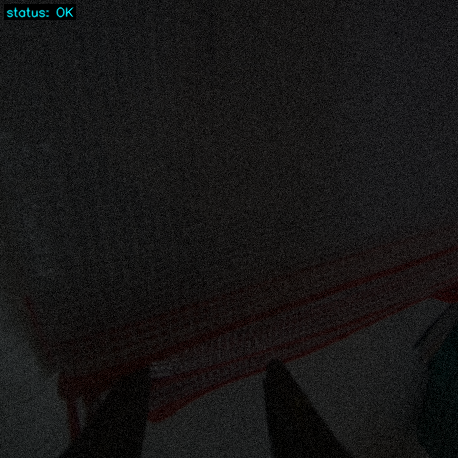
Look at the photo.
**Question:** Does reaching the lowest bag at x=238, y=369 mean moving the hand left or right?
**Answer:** right

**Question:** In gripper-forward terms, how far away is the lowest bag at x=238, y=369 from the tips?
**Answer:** 1.4 centimeters

